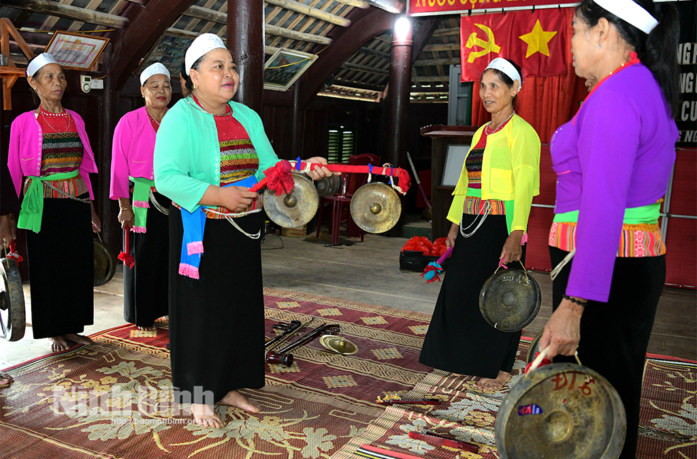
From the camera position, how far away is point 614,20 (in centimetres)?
151

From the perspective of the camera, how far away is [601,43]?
5.05 ft

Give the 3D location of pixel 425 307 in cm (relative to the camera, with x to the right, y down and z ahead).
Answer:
(63, 64, 493)

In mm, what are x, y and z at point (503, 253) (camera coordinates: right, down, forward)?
(761, 119, 2932)

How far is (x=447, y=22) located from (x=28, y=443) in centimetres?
960

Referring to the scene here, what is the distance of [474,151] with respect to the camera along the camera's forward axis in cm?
313

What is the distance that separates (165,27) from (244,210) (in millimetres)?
4011

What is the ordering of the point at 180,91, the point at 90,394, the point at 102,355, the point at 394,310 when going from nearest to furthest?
the point at 90,394, the point at 102,355, the point at 394,310, the point at 180,91

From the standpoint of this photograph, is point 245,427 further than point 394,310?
No

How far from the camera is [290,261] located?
261 inches

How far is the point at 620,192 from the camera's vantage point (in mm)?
1435

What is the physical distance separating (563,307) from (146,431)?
6.30 ft

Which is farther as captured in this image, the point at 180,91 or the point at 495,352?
the point at 180,91

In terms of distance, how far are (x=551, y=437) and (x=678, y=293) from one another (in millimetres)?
4854

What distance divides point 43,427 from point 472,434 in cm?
190

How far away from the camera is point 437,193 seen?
7.31m

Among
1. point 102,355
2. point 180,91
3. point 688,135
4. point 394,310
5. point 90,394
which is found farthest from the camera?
point 180,91

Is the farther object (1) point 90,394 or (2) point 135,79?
(2) point 135,79

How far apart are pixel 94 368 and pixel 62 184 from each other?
109cm

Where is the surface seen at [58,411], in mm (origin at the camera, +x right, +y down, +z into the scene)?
(-1353, 850, 2785)

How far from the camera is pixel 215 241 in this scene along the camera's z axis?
2578mm

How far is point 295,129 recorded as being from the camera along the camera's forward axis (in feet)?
31.1

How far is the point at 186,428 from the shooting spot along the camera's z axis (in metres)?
2.65
